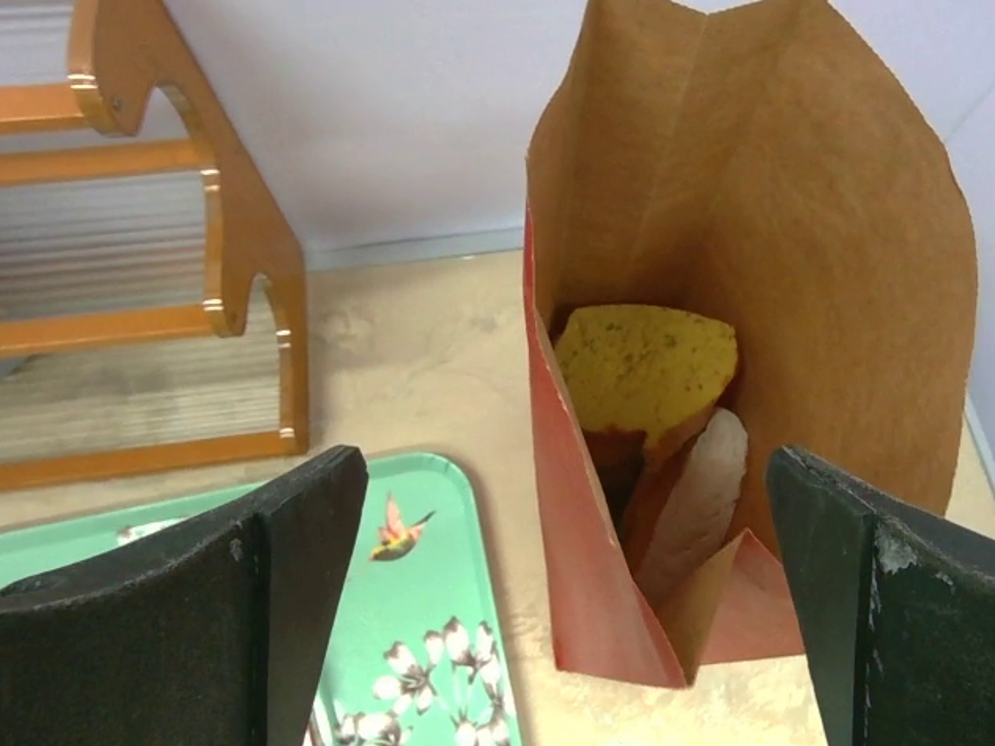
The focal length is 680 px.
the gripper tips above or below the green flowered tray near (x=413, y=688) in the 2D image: Above.
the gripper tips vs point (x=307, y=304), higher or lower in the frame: Lower.
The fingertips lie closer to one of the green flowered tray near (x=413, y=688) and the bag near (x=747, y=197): the bag.
